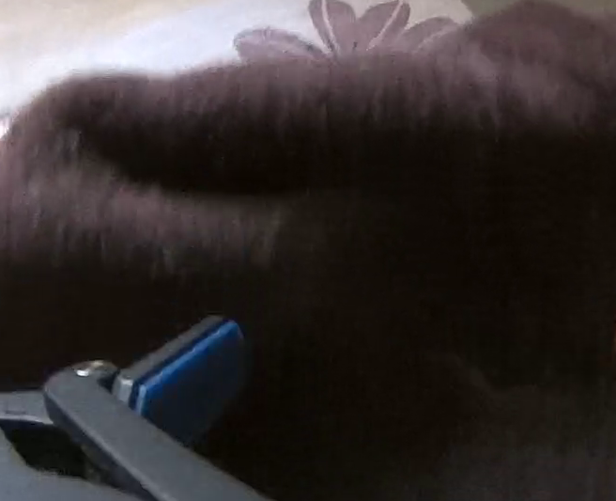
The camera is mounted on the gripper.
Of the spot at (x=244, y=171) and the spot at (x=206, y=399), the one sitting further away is the spot at (x=244, y=171).
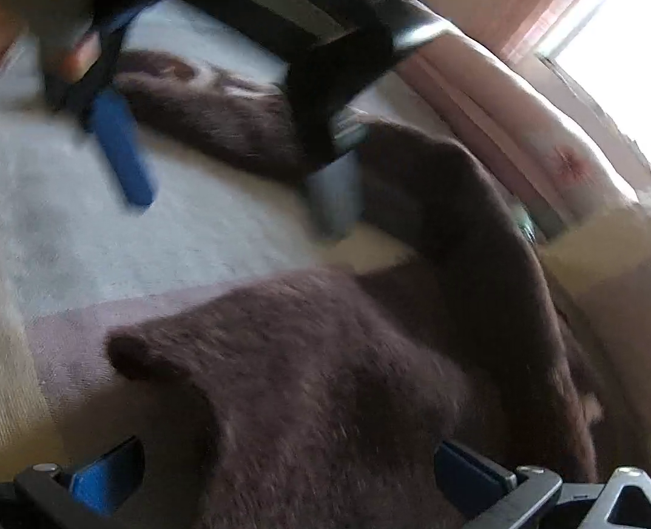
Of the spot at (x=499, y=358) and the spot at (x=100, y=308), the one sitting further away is the spot at (x=499, y=358).
